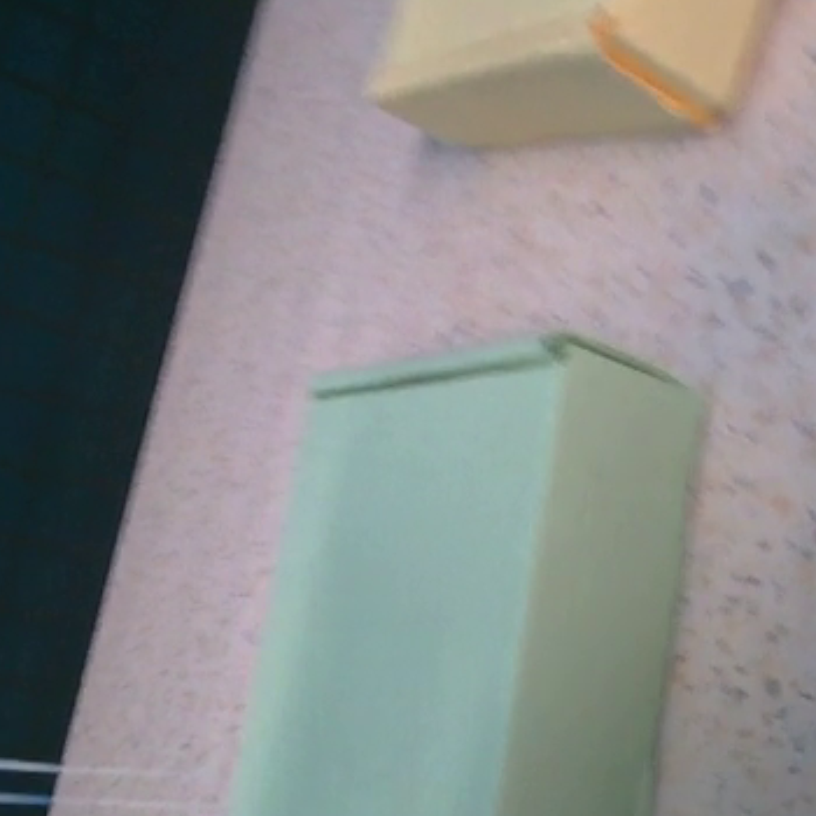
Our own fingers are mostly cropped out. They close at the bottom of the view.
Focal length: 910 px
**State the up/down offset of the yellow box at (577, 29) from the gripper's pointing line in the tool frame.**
2.8 in up.

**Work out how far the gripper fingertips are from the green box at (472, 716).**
Approx. 3.4 in.

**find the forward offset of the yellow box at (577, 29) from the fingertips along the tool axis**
Approx. 5.9 in.

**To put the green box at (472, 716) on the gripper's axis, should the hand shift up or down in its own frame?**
Down.

